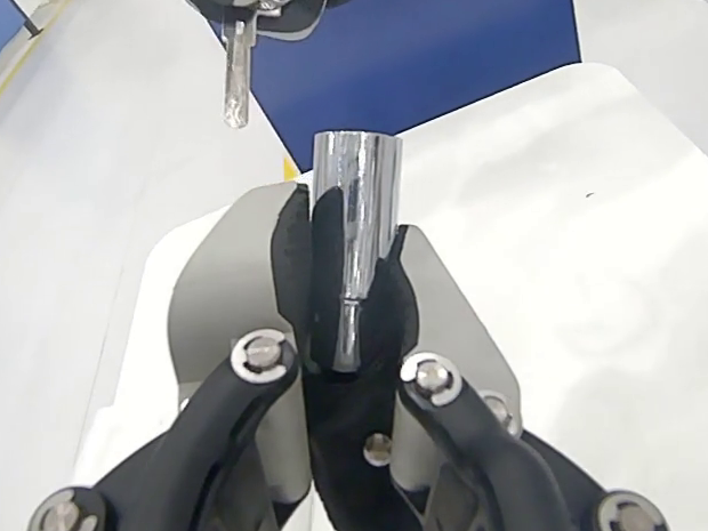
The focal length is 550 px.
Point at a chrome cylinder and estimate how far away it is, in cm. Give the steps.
Pixel: (356, 166)
Opposite edges: (350, 372), (357, 132)
Span in pixels = √((357 - 350)² + (372 - 132)²) = 240 px
True span ≈ 5.2 cm
Depth = focal length · true span / span in pixels = 550 · 5.2 / 240 = 11.9 cm
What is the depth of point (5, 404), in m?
1.59
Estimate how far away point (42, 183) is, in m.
2.58
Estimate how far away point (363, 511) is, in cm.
10.8
